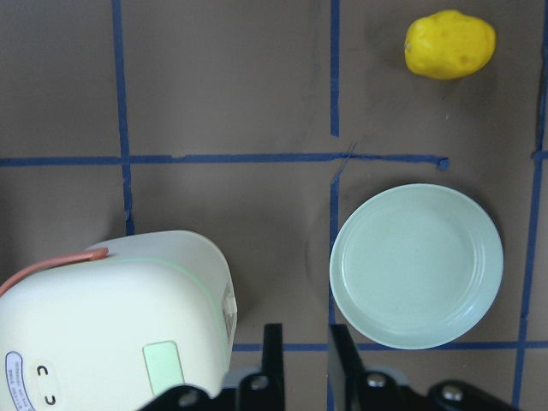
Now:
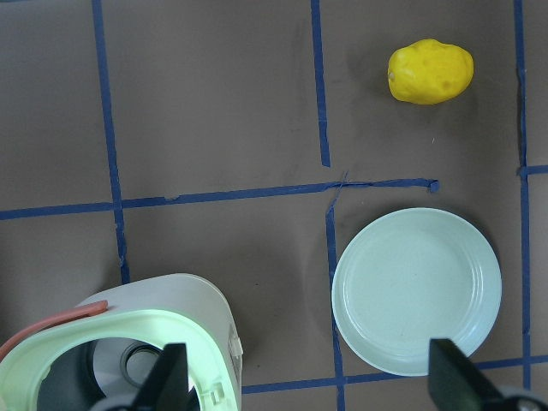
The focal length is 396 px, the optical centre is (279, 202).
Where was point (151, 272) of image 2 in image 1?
[156, 228]
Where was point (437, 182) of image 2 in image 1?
[446, 160]
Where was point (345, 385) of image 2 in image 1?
hidden
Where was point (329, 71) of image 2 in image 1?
[345, 38]
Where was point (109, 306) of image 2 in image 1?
[109, 254]
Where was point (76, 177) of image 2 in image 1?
[87, 130]
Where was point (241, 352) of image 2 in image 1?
[235, 310]
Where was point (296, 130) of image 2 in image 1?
[307, 97]
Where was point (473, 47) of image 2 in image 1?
[498, 21]
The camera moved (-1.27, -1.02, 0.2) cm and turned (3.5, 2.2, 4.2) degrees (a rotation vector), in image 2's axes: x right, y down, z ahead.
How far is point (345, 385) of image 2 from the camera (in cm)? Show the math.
Same point in image 1: hidden, so can't triangulate
Depth by eye ≈ 48.5 cm
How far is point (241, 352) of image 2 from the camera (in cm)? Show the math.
Same point in image 1: (235, 310)
Lens distortion: small
With the camera's turn undone = (235, 310) rotated by (-3.5, -2.2, -4.2) degrees = (228, 341)
Disparity in x = 228 − 241 = -13 px
Pixels from centre = 228 − 279 = -51 px
Depth = (focal length × move right − pixels from centre × move ahead) / disparity = (396 × (-1.27) − (-51) × 0.2) / (-13) = (-502.92 − (-10.2)) / (-13) = -492.72 / (-13) = 37.9 cm
